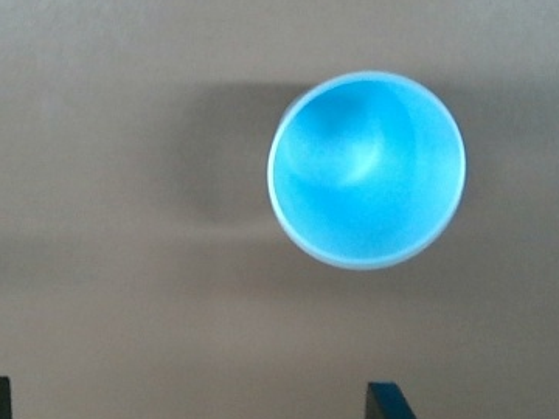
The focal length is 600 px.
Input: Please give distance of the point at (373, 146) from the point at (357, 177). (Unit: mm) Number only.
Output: 18
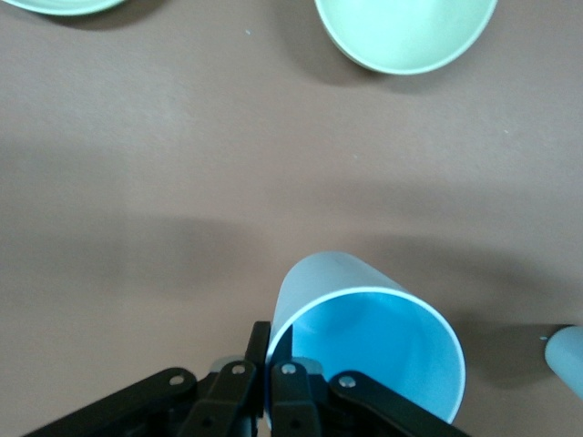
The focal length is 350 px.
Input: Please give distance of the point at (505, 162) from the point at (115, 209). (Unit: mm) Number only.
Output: 367
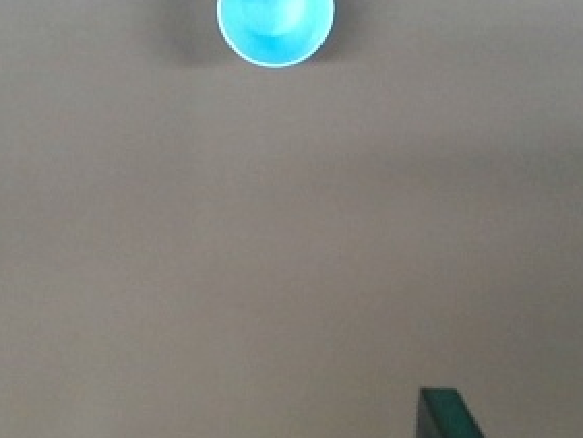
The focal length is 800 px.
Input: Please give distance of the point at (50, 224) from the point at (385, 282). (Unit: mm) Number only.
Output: 280
